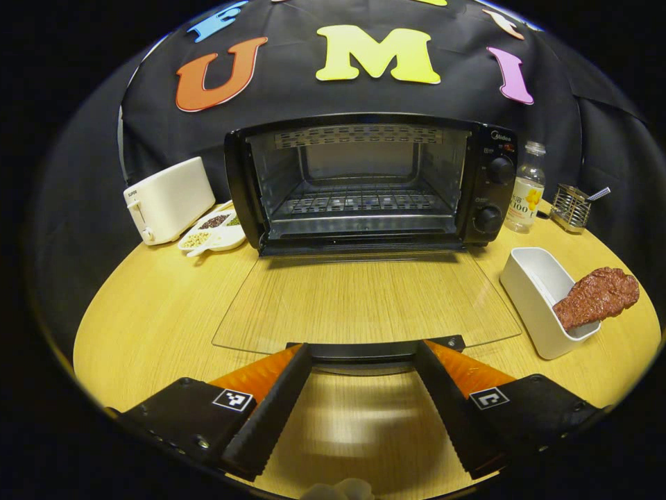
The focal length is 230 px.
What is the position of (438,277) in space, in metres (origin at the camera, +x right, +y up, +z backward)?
(0.122, -0.036, -0.235)

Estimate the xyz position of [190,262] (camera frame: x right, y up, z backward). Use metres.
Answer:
(-0.245, -0.022, -0.321)

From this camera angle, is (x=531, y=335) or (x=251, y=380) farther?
(x=531, y=335)

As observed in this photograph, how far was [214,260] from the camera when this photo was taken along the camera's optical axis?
0.32 meters

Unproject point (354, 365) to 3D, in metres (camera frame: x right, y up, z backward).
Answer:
(0.013, -0.098, -0.145)

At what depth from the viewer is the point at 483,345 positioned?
0.15 metres

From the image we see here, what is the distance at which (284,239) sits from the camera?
28.1cm

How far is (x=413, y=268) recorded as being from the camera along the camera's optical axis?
0.25 meters

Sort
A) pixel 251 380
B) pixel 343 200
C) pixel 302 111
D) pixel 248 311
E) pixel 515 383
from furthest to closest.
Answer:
pixel 302 111 > pixel 343 200 > pixel 248 311 > pixel 251 380 > pixel 515 383

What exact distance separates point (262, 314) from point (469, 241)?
266 millimetres

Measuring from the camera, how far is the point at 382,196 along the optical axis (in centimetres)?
34.1

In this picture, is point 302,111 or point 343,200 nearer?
point 343,200

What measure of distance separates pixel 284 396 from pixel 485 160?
0.28 metres

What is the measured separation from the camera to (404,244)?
262mm

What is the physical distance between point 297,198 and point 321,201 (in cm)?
4.8

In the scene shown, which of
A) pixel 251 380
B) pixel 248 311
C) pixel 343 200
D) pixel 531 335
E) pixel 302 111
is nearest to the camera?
pixel 251 380

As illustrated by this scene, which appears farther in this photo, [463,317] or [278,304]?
[278,304]

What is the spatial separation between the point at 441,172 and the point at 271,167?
0.24m

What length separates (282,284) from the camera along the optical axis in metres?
0.26

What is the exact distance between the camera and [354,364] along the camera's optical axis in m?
0.14

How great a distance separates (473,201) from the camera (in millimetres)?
210

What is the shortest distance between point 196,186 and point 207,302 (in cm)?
35.6

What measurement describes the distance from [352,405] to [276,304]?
141 millimetres
